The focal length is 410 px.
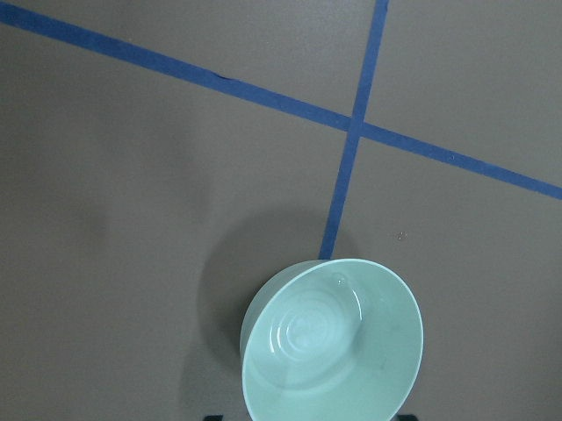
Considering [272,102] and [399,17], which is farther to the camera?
[399,17]

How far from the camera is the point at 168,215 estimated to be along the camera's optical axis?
0.239 metres

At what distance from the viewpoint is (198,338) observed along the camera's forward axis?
0.831ft

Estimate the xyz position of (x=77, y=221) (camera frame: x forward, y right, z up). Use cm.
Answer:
(22.3, -11.1, -0.5)

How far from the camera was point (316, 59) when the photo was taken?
0.852 ft

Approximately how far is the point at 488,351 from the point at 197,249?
0.861 ft

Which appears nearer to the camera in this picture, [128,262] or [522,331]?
[128,262]

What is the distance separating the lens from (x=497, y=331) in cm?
34.4

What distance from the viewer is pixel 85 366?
0.232m

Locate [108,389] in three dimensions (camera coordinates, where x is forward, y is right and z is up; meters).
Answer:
(0.238, -0.101, -0.104)

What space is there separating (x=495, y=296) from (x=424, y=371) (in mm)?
88

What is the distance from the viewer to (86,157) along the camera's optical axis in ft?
0.723

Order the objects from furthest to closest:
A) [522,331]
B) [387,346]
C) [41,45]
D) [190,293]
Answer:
[522,331] > [387,346] > [190,293] > [41,45]

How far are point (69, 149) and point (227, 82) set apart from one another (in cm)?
9.6

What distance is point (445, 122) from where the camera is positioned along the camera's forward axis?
0.984ft

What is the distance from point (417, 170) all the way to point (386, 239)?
5.5cm

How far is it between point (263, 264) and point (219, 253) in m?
0.030

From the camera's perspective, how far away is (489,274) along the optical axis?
0.333 metres

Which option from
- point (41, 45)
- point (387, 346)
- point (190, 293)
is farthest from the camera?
point (387, 346)

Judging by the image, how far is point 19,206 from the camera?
0.212 meters

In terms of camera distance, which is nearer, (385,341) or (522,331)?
(385,341)

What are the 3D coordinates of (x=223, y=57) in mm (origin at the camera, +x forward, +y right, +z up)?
(239, -34, 91)
